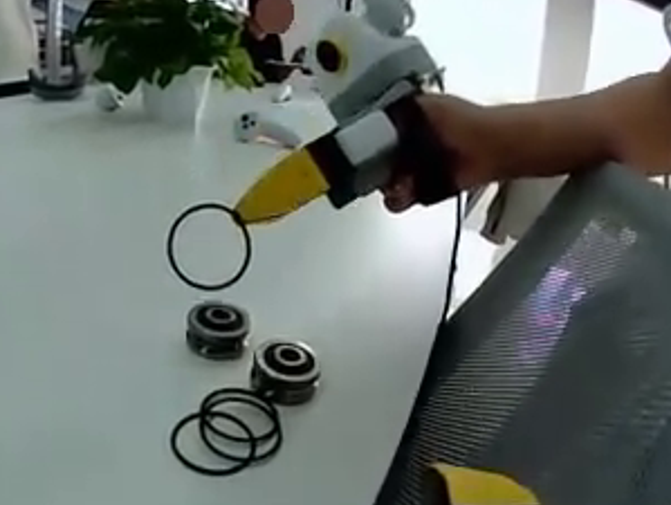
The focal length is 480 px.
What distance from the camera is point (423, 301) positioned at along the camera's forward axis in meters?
0.427

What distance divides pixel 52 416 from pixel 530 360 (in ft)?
0.915

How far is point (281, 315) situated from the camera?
1.158ft

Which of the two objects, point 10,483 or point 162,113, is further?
point 162,113

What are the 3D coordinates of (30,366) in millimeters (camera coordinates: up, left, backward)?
(-69, 174, -229)

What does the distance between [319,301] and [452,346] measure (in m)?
0.115

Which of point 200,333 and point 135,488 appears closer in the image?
point 135,488

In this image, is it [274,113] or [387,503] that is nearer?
[387,503]

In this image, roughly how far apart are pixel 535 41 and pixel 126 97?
523.1 centimetres

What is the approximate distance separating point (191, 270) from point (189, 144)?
45.4 cm

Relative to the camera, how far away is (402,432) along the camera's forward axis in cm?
27.2

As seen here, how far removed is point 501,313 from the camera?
343mm

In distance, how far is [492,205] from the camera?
1076 mm

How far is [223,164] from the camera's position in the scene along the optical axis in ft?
2.275

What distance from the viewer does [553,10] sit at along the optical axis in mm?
4721

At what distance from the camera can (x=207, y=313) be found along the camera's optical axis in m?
0.296

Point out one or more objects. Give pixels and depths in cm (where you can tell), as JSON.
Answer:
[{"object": "metal wheels", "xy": [288, 371], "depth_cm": 26.7}, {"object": "held ring", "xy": [212, 248]}, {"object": "potted plant", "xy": [160, 37], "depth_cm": 79.8}, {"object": "loose rings", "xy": [230, 434]}]

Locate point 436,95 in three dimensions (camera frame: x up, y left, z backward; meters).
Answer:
(0.102, -0.072, -0.301)
